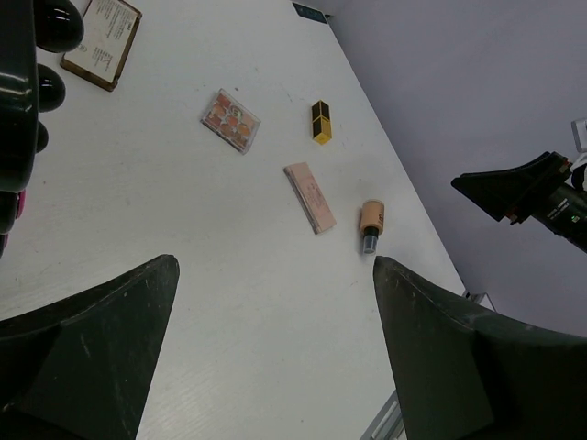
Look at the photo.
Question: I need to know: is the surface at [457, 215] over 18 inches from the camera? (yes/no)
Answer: Yes

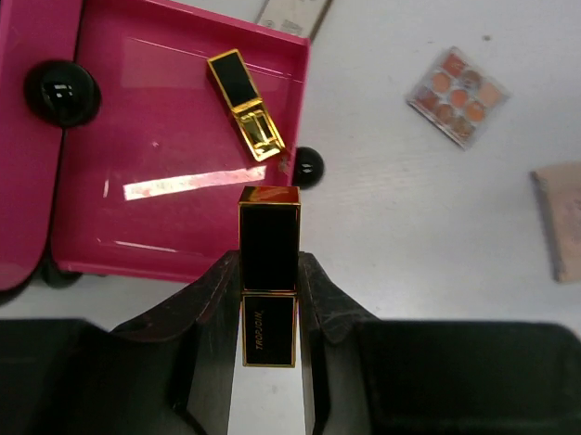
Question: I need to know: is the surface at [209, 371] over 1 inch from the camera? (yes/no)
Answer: Yes

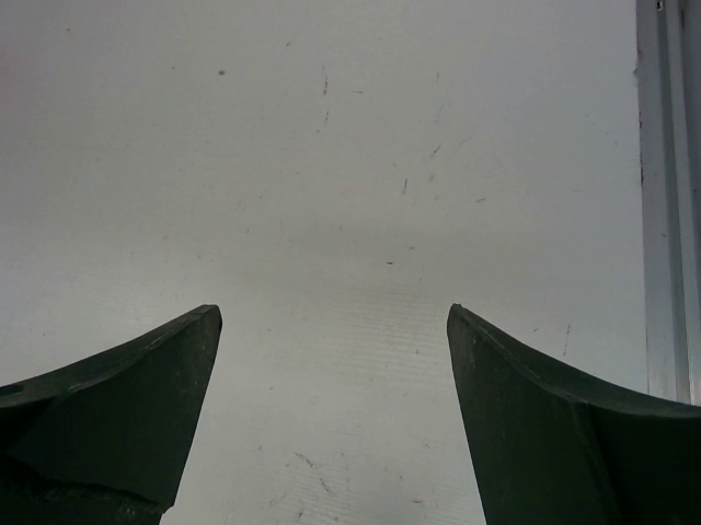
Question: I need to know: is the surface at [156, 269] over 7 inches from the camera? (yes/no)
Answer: Yes

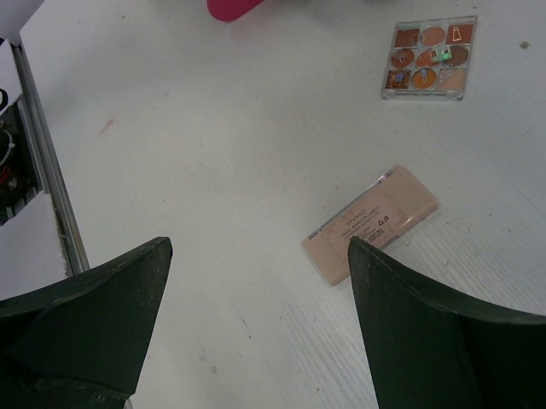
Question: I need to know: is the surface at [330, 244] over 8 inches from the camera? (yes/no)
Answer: Yes

